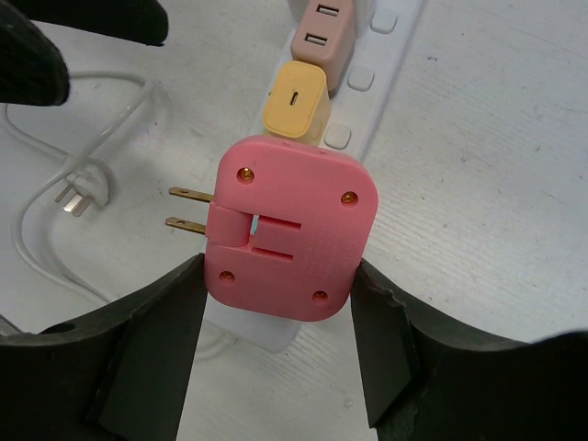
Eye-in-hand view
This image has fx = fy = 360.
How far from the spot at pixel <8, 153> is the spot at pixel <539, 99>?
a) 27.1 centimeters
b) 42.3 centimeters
b
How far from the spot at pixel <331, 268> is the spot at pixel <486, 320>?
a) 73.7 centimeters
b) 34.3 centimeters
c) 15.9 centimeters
c
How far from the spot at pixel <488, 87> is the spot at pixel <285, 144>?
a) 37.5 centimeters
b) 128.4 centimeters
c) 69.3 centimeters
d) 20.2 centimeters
d
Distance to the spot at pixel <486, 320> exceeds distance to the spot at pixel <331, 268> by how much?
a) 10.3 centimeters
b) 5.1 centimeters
a
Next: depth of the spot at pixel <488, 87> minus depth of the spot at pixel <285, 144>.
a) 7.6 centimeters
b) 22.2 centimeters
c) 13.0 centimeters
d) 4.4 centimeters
c
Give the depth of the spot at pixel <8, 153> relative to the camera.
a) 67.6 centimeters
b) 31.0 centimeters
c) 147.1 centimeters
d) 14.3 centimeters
b
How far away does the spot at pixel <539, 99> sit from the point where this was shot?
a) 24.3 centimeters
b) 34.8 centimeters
a
